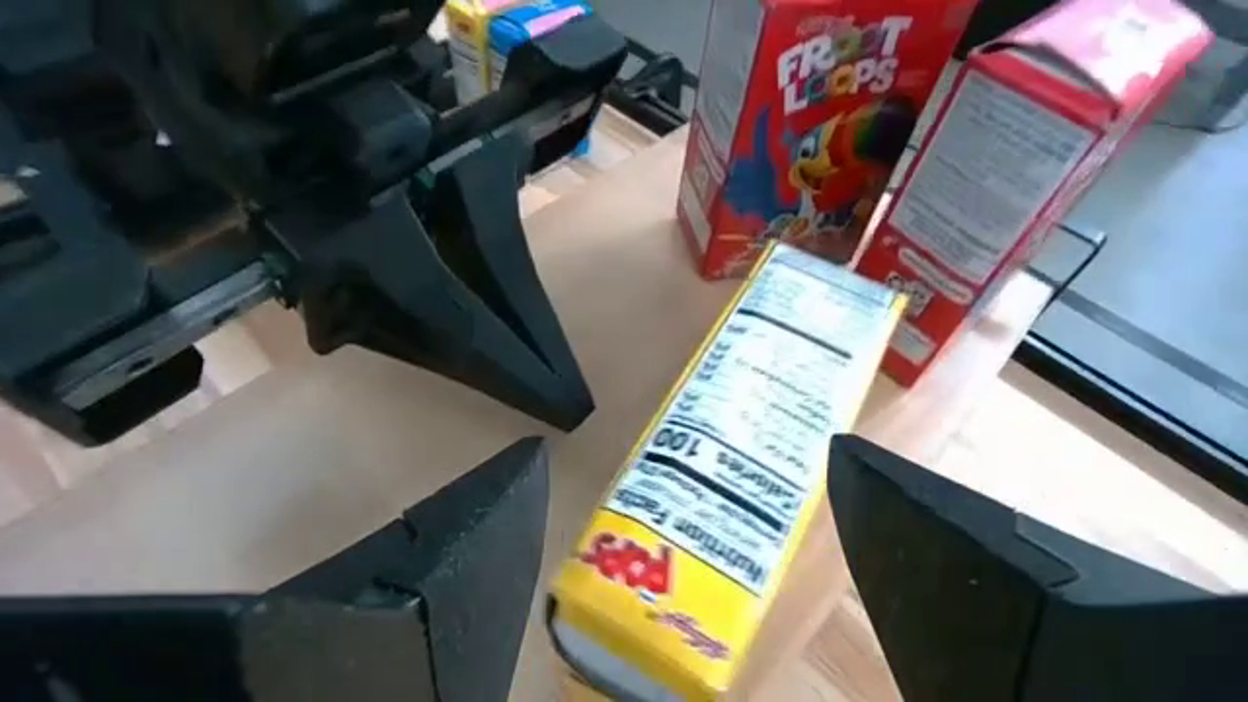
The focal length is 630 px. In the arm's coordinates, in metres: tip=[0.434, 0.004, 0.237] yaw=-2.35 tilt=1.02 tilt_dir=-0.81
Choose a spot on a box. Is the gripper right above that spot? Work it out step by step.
Box: pixel (669, 578)
Spot straight below the gripper: (686, 509)
Offset right in the picture ~ -0.004 m
Offset up in the picture ~ -0.013 m
Picture right, in the arm's axes = (cos(yaw), sin(yaw)) = (cos(-2.35), sin(-2.35)) = (-0.703, -0.711)
Picture up, in the arm's axes = (-sin(yaw), cos(yaw)) = (0.711, -0.703)
Move = offset right * picture right + offset up * picture up = -0.004 * (-0.703, -0.711) + (-0.013) * (0.711, -0.703) = (-0.006, 0.012) m
Goal = tip + move = (0.434, 0.004) + (-0.006, 0.012) = (0.428, 0.016) m
Distance to move = sqrt((-0.006)**2 + 0.012**2) = 0.013 m
Lined up (within 0.02 m)? 0.013 < 0.02, so yes
